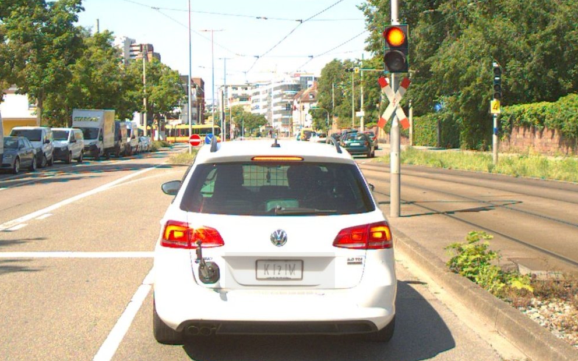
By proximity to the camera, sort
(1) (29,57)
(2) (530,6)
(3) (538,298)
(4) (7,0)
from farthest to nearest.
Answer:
(2) (530,6) → (1) (29,57) → (4) (7,0) → (3) (538,298)

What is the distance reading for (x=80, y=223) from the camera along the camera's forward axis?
16.0 m

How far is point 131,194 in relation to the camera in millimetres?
23386

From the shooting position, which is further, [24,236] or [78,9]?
[78,9]

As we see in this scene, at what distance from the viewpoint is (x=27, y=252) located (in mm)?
12139

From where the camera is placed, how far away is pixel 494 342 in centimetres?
718

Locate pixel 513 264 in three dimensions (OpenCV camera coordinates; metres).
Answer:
(2.37, 0.85, 10.06)

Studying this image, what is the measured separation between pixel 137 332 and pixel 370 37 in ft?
184

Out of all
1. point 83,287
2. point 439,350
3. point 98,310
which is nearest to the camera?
point 439,350

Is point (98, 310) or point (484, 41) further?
point (484, 41)

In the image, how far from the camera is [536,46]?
51.4 meters

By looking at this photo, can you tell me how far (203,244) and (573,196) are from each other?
50.1 feet

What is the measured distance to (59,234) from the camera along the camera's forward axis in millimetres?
14206

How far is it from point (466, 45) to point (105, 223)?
1621 inches

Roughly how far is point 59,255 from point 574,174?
54.2ft

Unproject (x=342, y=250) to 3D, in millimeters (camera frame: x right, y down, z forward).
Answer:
(349, 432, 6151)

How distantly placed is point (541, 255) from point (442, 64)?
45331 mm

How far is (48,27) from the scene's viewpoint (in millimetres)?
56716

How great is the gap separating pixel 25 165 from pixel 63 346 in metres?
34.3

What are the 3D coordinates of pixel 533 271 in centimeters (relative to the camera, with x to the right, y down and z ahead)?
(245, 87, 956)

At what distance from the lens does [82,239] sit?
536 inches

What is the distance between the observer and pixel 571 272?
942cm
